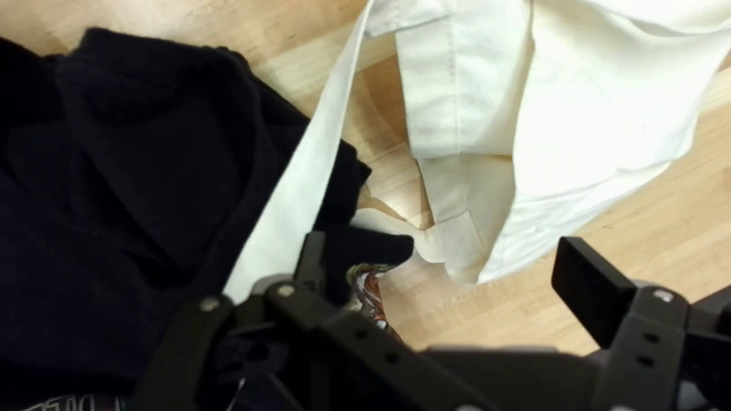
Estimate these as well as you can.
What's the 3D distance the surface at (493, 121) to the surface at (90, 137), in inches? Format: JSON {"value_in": 7.1}
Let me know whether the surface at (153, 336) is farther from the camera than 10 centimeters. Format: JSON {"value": true}
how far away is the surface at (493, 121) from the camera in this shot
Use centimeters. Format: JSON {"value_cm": 21.5}
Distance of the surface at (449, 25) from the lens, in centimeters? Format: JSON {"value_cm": 18.8}
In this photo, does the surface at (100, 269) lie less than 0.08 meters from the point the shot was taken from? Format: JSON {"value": false}
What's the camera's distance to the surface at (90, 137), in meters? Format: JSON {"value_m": 0.157}
